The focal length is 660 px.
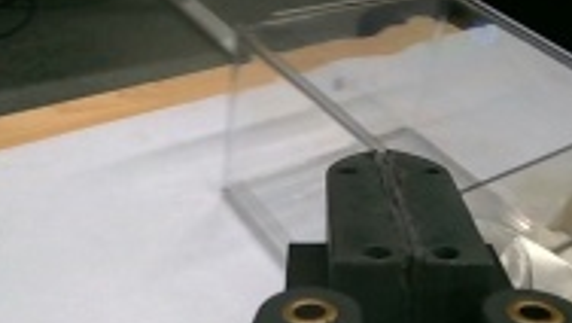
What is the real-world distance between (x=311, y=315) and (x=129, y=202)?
0.322 meters

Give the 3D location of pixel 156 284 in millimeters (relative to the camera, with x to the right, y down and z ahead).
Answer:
(-65, 63, 338)

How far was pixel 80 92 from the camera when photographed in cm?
159.6

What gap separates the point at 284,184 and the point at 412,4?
0.469 feet

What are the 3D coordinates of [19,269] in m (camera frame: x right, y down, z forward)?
(-0.133, 0.054, 0.336)

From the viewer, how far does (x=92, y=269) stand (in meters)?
0.341

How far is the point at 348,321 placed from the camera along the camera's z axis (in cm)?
6.9

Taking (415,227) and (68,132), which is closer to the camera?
(415,227)

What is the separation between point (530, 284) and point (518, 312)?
0.071 metres

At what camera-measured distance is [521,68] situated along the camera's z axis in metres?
0.373

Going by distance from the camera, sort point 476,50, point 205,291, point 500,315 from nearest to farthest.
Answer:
point 500,315, point 205,291, point 476,50

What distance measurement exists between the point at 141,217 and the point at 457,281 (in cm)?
31.3

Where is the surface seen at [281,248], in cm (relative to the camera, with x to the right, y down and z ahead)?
(-0.2, 4.7, 35.6)

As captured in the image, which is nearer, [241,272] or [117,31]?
[241,272]

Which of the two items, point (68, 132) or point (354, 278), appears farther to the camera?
point (68, 132)

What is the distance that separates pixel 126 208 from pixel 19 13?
1697 mm

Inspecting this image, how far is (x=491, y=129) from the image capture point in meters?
0.403

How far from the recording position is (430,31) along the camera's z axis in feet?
1.374

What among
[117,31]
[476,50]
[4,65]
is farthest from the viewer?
[117,31]

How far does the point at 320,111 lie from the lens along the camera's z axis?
0.952 feet

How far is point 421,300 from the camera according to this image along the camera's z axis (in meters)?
0.080

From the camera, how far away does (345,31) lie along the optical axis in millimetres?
374

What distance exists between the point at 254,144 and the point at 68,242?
0.364ft
